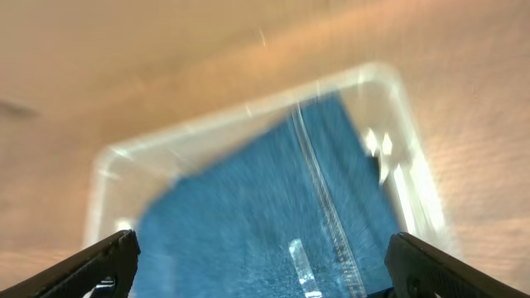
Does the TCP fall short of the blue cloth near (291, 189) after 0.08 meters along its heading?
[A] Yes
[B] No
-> A
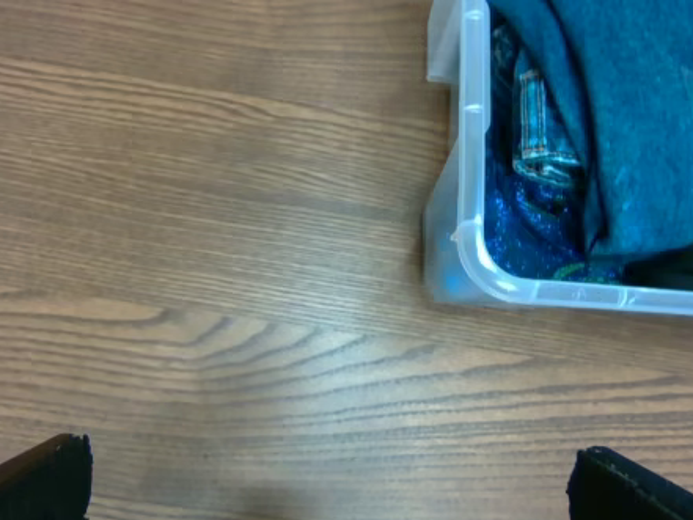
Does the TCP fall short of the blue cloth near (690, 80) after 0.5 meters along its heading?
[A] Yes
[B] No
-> B
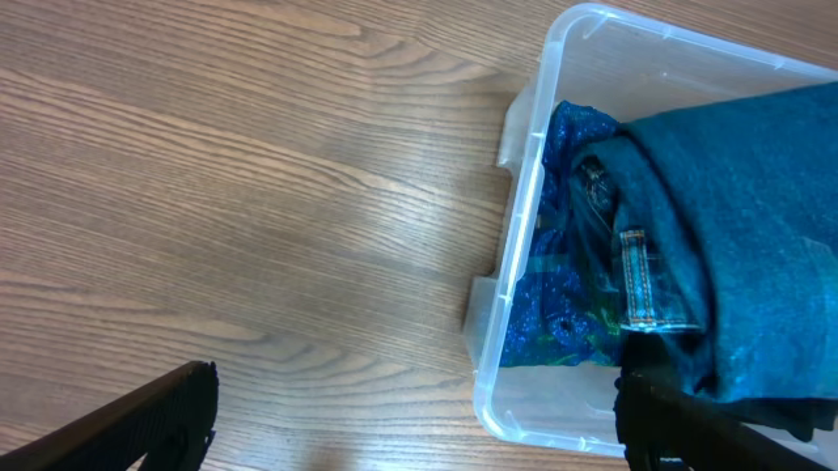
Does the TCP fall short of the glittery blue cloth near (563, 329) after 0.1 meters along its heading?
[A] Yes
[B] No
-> A
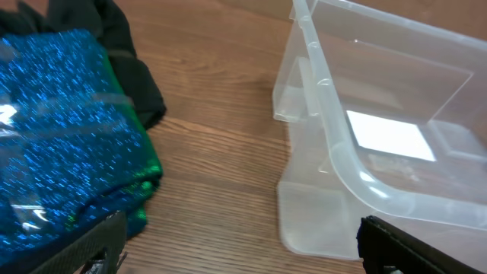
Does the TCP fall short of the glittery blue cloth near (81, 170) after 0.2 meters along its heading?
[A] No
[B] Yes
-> A
